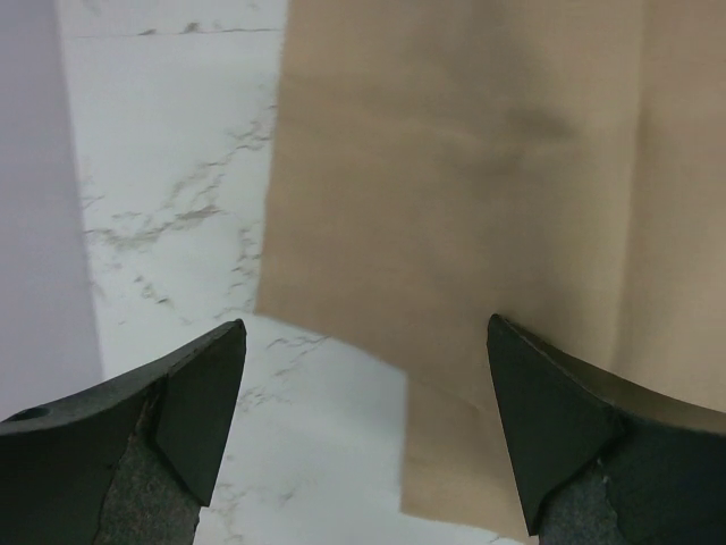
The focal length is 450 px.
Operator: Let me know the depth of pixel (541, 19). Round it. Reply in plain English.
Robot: Depth: 5 inches.
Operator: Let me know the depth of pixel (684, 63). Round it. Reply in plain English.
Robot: Depth: 5 inches.
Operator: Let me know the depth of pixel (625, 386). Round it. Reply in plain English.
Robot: Depth: 4 inches.
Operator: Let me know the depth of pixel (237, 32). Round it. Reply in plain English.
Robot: Depth: 7 inches.
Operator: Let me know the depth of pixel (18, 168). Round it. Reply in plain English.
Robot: Depth: 10 inches.
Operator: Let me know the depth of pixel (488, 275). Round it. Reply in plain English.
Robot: Depth: 6 inches.
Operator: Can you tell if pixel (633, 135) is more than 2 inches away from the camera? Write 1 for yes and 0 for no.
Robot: 1
